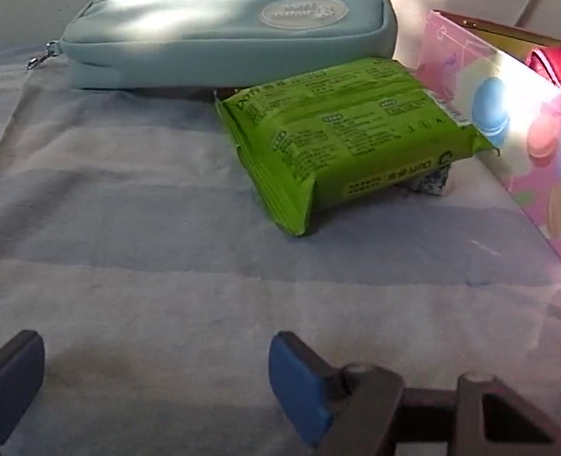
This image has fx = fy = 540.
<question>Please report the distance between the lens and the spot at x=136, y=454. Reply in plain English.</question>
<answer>It's roughly 13.6 centimetres from the lens.</answer>
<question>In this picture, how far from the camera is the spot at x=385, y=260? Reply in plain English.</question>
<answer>I'd estimate 23.0 centimetres.</answer>
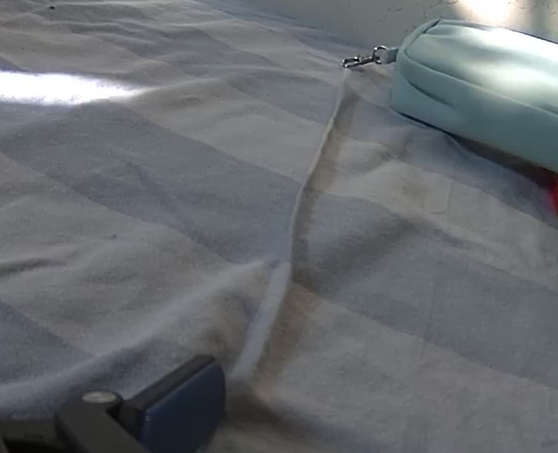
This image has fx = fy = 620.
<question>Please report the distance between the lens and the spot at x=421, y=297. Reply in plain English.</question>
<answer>It's roughly 21.7 centimetres from the lens.</answer>
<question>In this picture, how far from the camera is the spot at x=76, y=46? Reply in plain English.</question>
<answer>I'd estimate 30.3 centimetres.</answer>
